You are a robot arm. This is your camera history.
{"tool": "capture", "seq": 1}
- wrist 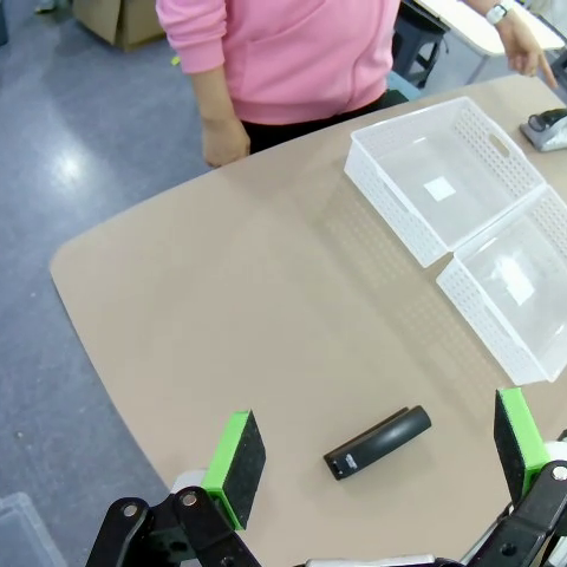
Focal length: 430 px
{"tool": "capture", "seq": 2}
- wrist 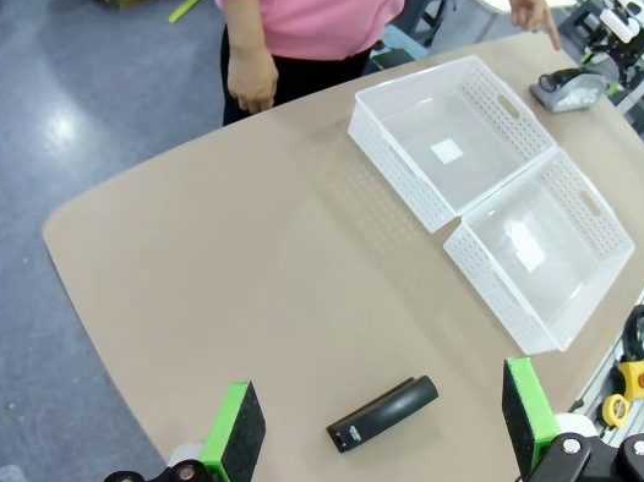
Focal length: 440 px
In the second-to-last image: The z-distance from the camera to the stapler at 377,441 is 43.6 centimetres.
